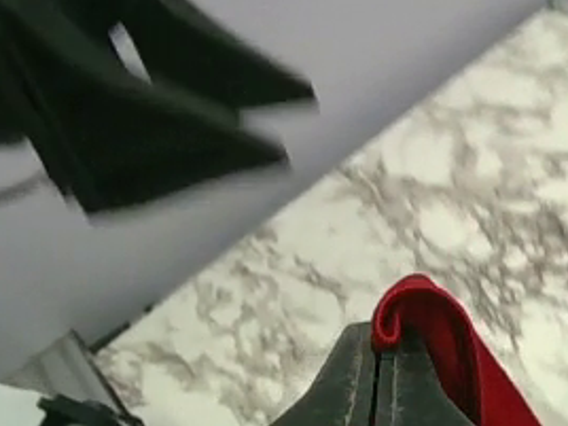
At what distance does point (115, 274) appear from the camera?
0.97 meters

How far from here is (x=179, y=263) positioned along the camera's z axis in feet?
3.29

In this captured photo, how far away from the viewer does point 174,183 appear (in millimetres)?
368

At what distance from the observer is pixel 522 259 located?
0.76 metres

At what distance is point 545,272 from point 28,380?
56.0 centimetres

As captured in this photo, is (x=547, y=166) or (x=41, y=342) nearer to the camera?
(x=547, y=166)

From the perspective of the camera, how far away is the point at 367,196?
0.93m

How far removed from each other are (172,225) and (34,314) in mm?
173

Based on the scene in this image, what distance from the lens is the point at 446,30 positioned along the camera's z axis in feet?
3.44

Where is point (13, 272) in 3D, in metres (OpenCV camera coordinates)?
(-0.275, 0.062, 0.914)

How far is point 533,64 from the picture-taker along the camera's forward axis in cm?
98.8

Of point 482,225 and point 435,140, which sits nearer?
point 482,225

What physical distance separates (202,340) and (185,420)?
9.7cm

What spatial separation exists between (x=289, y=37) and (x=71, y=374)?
0.43 m

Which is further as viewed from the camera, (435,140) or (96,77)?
(435,140)

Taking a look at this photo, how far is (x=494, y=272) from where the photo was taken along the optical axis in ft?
2.52

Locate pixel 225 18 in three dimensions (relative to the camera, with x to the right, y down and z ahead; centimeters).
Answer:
(-5.9, -20.6, 90.5)

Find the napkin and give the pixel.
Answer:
[467, 367]
